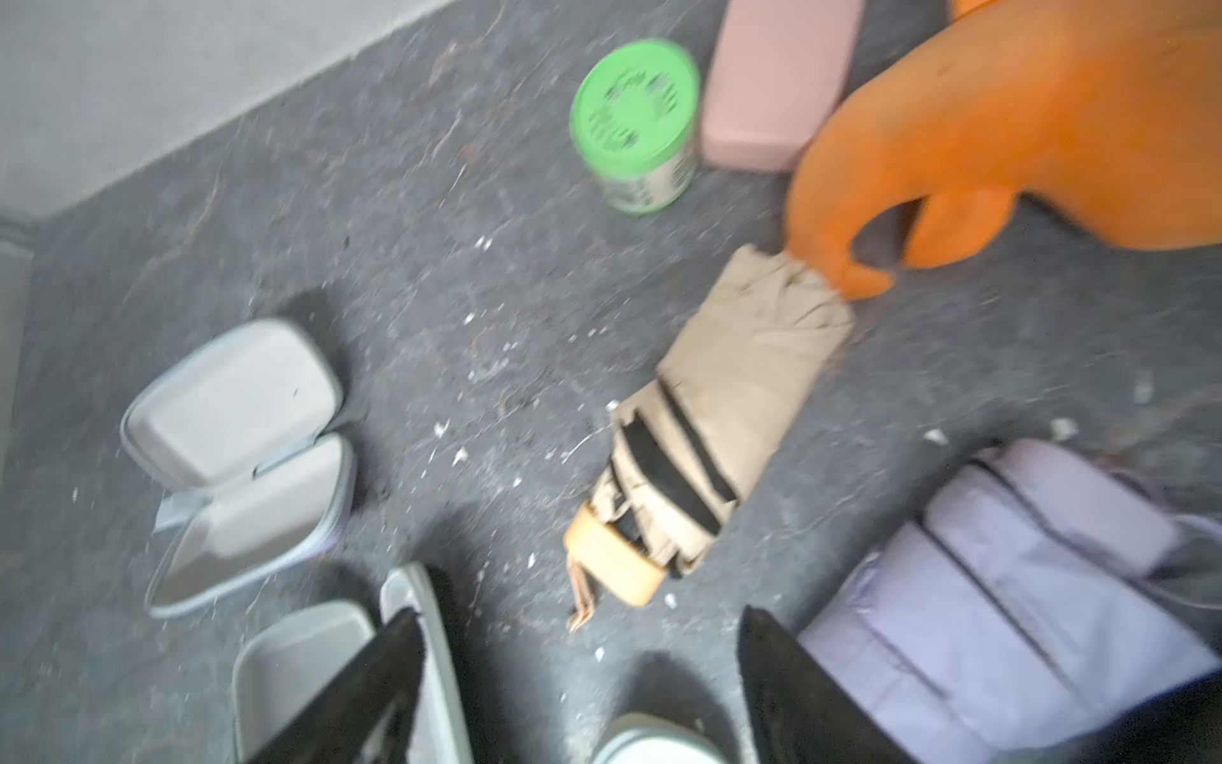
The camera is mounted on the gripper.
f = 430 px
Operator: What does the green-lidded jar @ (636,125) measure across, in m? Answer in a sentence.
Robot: From the image, the width of the green-lidded jar @ (636,125) is estimated at 0.068 m.
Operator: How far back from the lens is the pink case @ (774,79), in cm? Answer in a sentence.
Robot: Seen from the camera, the pink case @ (774,79) lies at a depth of 22.1 cm.
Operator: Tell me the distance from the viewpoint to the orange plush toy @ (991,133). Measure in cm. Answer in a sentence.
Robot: In this image, the depth of the orange plush toy @ (991,133) is roughly 16.8 cm.
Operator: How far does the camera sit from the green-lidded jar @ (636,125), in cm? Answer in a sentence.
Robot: The depth of the green-lidded jar @ (636,125) is 22.2 cm.
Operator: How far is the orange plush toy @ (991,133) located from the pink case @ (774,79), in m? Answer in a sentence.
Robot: The direct distance between the orange plush toy @ (991,133) and the pink case @ (774,79) works out to 0.099 m.
